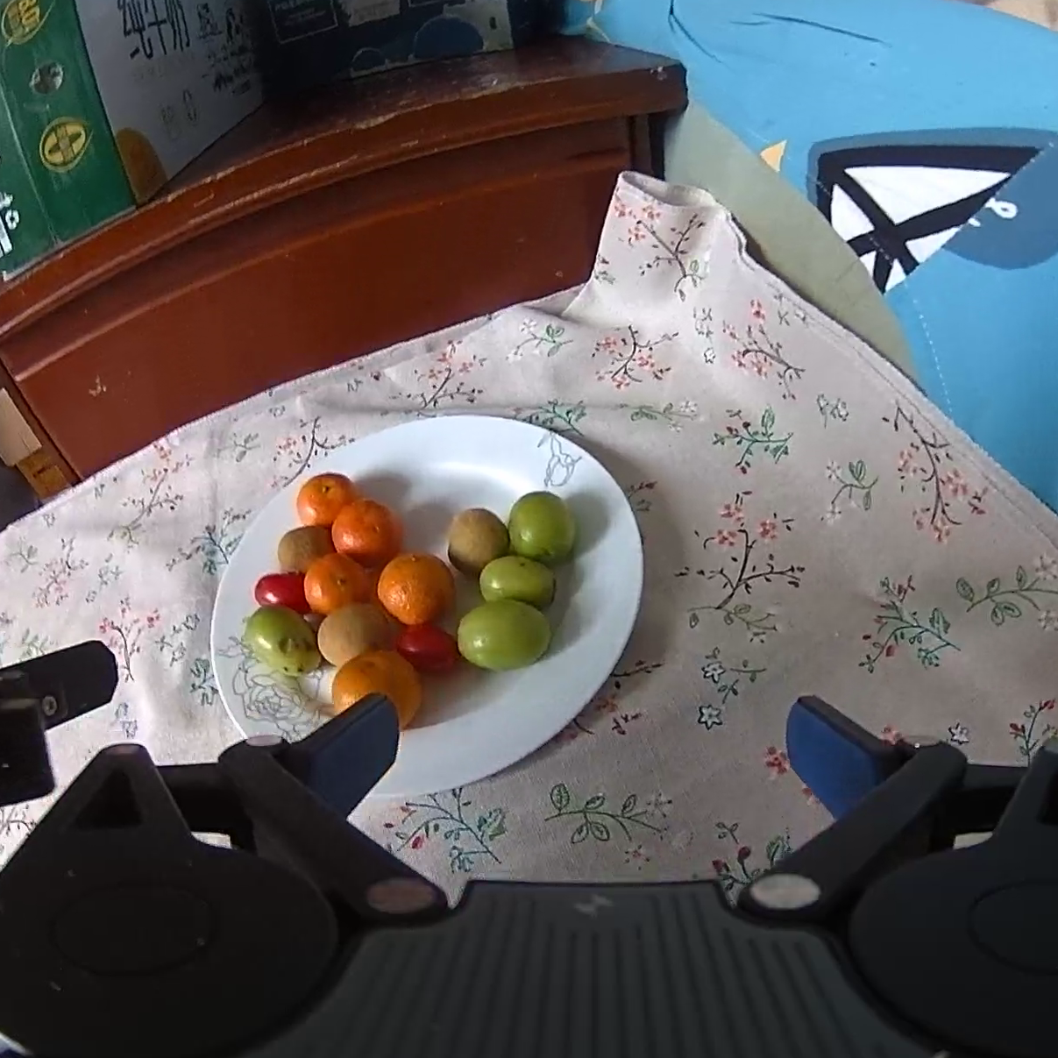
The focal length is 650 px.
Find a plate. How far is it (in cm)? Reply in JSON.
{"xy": [432, 469], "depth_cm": 33.6}
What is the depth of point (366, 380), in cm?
39.8
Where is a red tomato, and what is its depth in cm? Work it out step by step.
Location: (427, 647)
Edge pixels: (396, 648), (457, 648)
Size in the image = 457 - 396 = 61 px
Real size ≈ 2.5 cm
Distance from the camera = focal length · real size / size in the image = 650 · 2.5 / 61 = 26.6 cm
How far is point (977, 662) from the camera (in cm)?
23.3
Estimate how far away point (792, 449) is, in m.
0.315
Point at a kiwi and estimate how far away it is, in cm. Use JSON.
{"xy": [305, 543], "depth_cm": 28.4}
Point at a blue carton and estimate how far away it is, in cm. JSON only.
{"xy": [330, 17], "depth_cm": 38.4}
